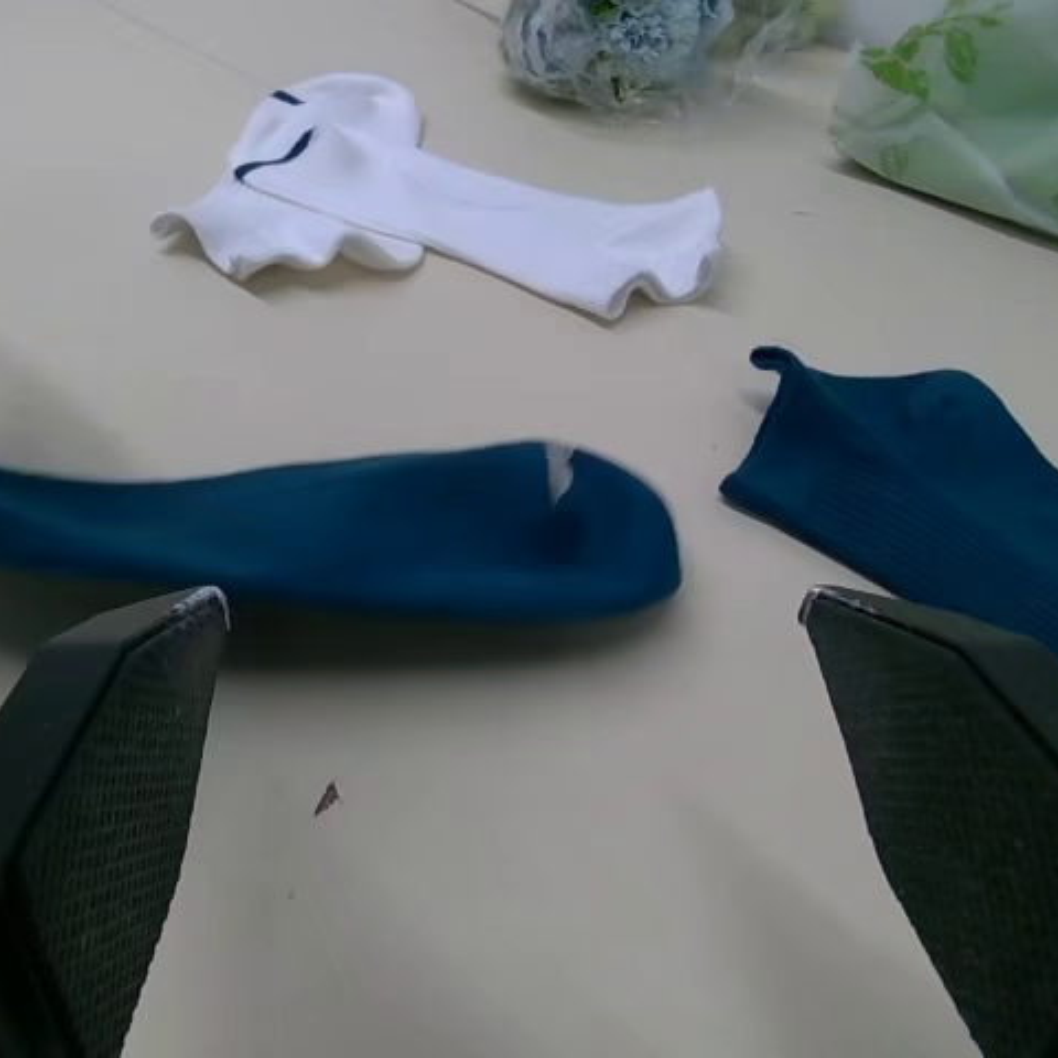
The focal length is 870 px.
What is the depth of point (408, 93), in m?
0.427
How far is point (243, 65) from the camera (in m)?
0.460
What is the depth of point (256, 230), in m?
0.303
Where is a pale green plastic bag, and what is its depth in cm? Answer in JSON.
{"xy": [1010, 109], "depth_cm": 37.4}
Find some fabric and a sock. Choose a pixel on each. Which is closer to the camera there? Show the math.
Fabric: pixel (913, 479), depth ≈ 23.0 cm
Sock: pixel (585, 252), depth ≈ 31.5 cm
Compare the depths: 23.0 < 31.5
Answer: fabric
